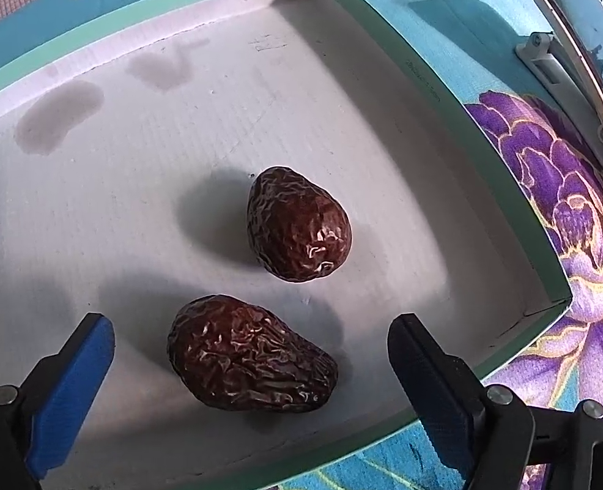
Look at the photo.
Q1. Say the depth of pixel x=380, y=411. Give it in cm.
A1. Roughly 12.9 cm from the viewpoint.

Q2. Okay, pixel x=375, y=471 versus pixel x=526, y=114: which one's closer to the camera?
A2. Pixel x=375, y=471, it seems.

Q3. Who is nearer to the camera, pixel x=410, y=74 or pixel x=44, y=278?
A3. That's pixel x=44, y=278.

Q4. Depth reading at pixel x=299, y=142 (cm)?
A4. Close to 16.5 cm.

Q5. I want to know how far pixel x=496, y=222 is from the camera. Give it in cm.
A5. Roughly 14.5 cm from the viewpoint.

